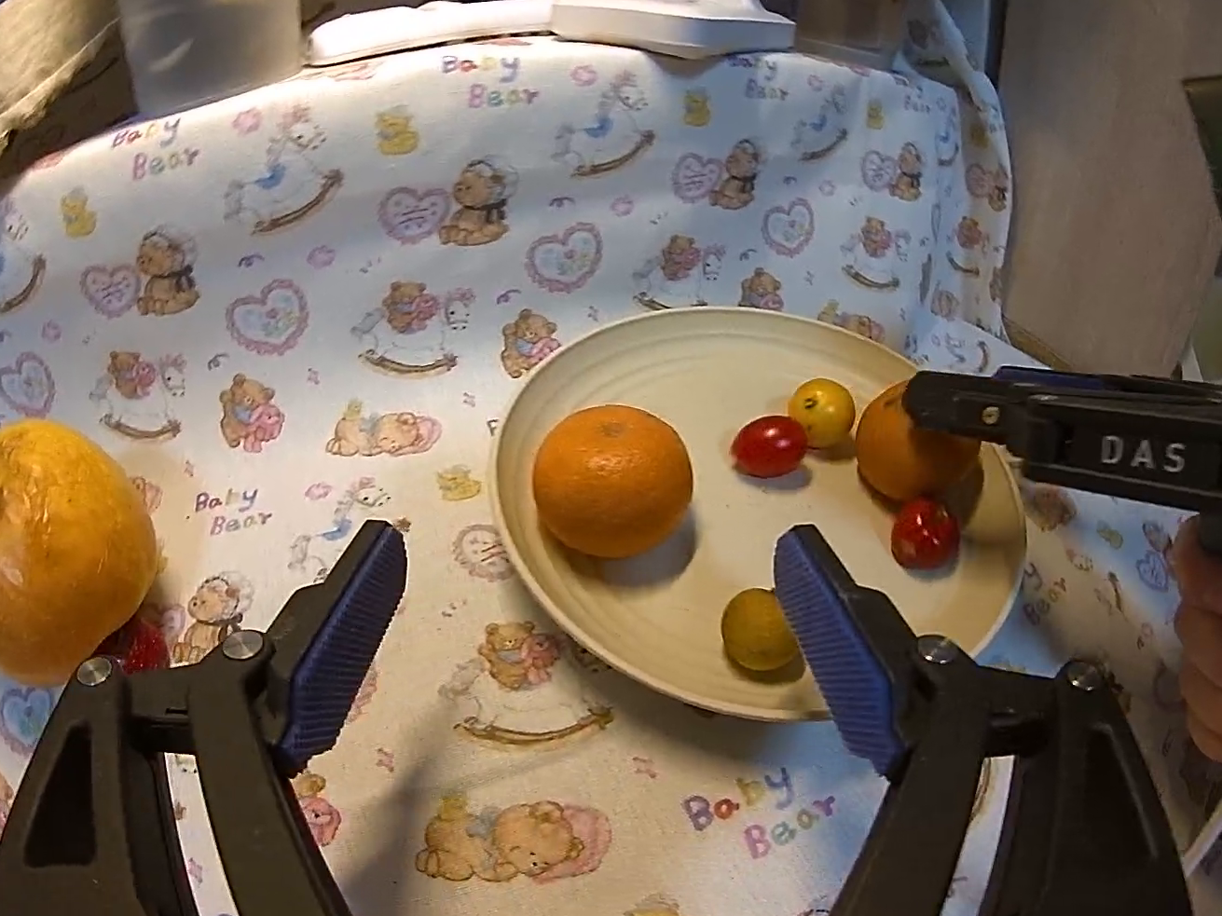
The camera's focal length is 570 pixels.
- Along the camera's axes, how far is it from the large orange fruit near column 611, row 475 to the cream plate near column 709, row 370 in each of left/right, up/down and forward/back? Give it in cm. Count right and up and forward as positive. Format: JSON
- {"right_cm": 4.8, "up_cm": 3.1, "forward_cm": 9.1}
- The small yellow fruit near column 756, row 635 stays put while the cream plate near column 709, row 370 is moved to it. Is that move closer to the camera or farther from the camera? Format: JSON
- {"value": "closer"}
- Is the gripper opening of 3 cm wide enough to fit around the large orange fruit near column 611, row 475? Format: JSON
- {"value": false}
- Looking at the picture, is the cream plate near column 709, row 370 down or up from the small yellow fruit near column 756, row 635? Just say which. Format: JSON
- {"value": "up"}
